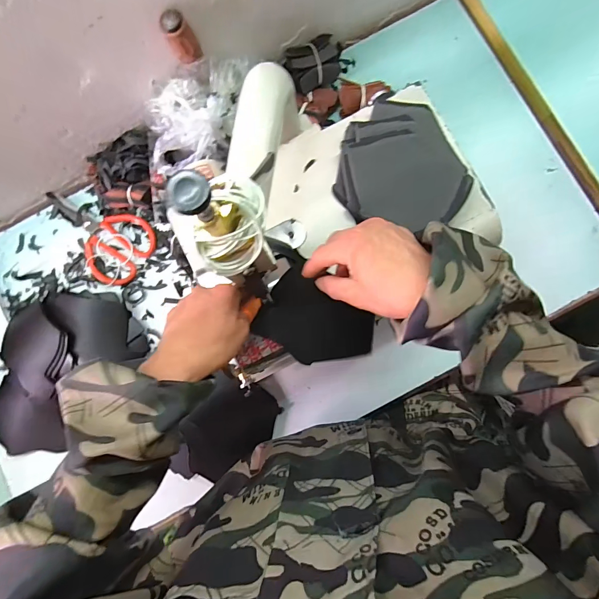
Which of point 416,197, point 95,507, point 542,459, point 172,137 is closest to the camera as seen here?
point 95,507

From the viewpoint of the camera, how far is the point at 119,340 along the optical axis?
52.2 cm

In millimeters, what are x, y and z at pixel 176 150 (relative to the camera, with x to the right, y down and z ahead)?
(-167, -202, 463)

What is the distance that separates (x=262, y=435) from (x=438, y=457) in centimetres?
27.8

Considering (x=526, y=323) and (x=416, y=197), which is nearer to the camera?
(x=526, y=323)

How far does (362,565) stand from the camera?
0.719 ft

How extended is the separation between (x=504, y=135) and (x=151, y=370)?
61.4cm

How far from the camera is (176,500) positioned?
1.609 ft

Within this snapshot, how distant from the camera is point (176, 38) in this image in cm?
39.2

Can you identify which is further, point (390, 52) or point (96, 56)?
point (390, 52)

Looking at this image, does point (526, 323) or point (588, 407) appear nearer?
point (588, 407)

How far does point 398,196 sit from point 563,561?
326 mm

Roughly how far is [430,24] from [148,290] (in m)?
0.626

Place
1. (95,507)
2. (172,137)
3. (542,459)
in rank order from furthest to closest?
(172,137)
(542,459)
(95,507)

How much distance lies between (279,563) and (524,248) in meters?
0.563

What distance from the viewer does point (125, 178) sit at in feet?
1.726

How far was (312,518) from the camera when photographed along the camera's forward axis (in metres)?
0.286

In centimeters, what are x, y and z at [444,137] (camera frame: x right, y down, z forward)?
(16.7, -18.6, 39.3)

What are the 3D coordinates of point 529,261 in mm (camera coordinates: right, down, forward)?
(373, -62, 554)

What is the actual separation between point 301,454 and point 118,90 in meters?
0.518

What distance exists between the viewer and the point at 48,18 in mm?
344

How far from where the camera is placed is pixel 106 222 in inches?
21.65

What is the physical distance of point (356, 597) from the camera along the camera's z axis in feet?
0.647
